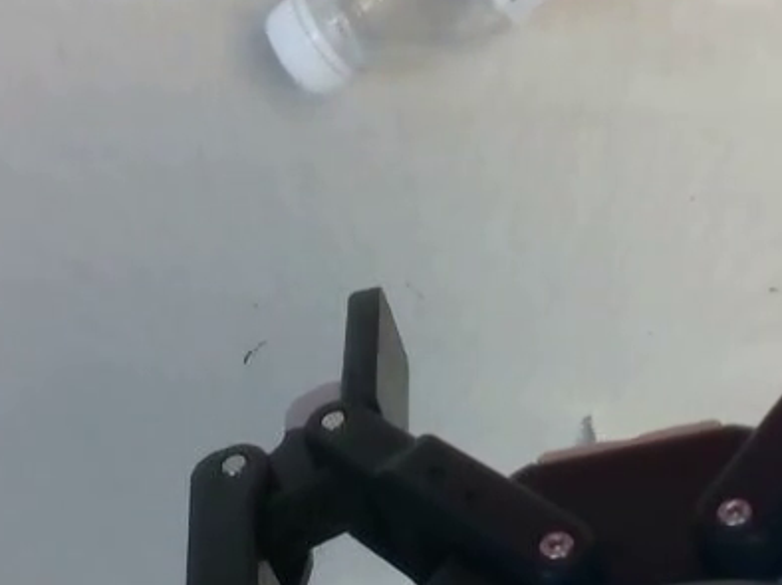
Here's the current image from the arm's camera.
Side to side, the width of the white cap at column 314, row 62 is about 17 millimetres.
